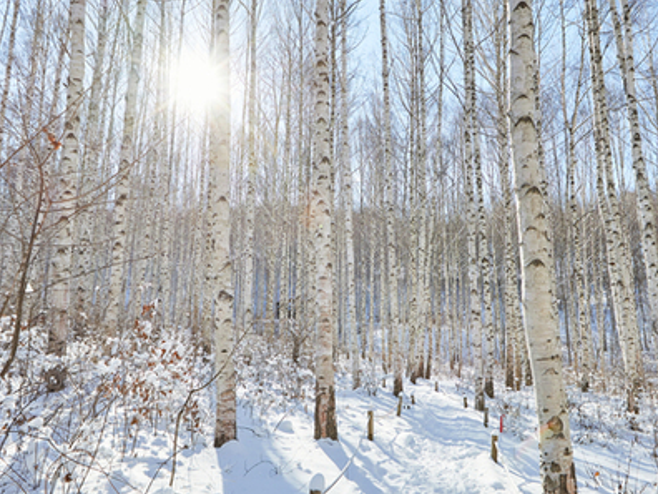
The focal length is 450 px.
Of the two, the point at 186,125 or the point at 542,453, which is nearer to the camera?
the point at 542,453

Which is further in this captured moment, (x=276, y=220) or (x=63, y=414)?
(x=276, y=220)

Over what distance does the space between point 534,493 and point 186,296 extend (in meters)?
19.1

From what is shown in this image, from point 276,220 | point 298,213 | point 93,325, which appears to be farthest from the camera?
point 276,220

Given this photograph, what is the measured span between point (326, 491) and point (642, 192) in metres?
6.62

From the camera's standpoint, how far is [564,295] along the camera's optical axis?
24.3m

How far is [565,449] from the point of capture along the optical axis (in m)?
3.45

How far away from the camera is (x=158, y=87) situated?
15936 millimetres

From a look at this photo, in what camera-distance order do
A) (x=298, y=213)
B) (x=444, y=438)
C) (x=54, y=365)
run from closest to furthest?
(x=54, y=365) → (x=444, y=438) → (x=298, y=213)

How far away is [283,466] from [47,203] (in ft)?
11.7

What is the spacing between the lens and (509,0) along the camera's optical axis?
4093 millimetres

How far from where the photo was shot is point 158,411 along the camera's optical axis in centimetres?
578

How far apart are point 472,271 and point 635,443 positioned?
14.6ft

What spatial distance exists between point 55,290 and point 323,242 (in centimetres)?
443

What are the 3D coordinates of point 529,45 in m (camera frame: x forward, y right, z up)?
(3.93, 1.78, 1.77)

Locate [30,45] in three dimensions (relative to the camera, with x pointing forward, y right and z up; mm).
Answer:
(14801, -9314, 6290)

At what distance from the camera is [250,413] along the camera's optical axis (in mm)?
6932

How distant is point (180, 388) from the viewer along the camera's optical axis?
5.18 m

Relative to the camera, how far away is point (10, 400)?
13.9ft

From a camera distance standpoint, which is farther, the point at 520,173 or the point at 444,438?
the point at 444,438

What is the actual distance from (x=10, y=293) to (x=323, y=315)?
11.9 ft

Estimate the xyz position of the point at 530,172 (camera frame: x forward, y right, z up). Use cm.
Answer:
(370, 170, 62)

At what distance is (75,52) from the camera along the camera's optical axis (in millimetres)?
7174
